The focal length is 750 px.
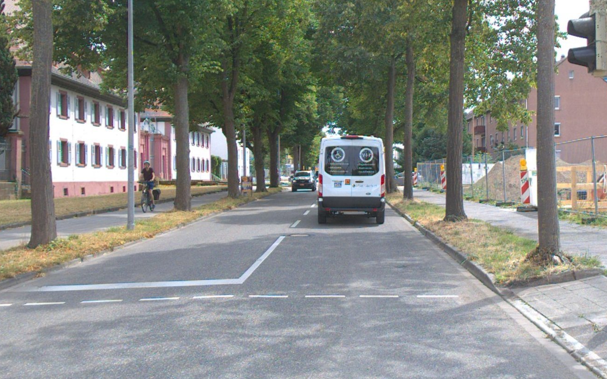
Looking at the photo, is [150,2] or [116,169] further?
[116,169]

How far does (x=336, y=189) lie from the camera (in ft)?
69.2

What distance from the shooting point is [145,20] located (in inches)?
981

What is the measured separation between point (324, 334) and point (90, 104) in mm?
50535

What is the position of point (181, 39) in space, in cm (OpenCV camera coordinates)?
(-420, -493, 2619)

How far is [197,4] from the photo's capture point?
24.9 metres

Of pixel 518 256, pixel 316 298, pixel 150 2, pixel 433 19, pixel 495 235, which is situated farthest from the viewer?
pixel 150 2

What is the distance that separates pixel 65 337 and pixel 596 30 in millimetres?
5928

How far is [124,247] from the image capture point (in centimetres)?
1711

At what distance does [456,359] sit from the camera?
6182 millimetres

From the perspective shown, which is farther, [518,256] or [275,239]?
[275,239]

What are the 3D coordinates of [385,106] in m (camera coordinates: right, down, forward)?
(5.41, -5.18, 48.71)

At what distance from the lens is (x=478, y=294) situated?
373 inches

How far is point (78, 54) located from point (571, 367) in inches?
890

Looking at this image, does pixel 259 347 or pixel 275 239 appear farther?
pixel 275 239

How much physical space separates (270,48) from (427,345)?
113ft

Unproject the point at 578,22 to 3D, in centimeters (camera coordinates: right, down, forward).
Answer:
(266, -154, 703)

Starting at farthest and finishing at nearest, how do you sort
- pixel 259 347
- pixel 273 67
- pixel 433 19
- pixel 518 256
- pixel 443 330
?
pixel 273 67, pixel 433 19, pixel 518 256, pixel 443 330, pixel 259 347

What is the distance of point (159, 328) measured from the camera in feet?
25.5

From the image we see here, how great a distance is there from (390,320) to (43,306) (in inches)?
180

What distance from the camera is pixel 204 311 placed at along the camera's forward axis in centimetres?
856

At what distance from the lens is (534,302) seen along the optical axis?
8.54 meters

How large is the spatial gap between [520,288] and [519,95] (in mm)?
12285
